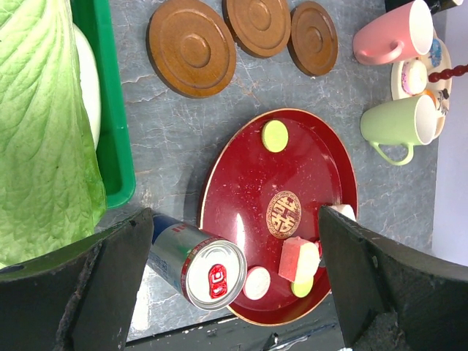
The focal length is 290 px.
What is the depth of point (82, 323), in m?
0.084
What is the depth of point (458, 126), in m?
0.750
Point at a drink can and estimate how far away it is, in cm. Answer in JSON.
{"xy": [203, 266], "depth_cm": 20.1}
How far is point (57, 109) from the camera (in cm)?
14.9
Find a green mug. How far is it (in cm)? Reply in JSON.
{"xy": [405, 122], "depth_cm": 45.7}
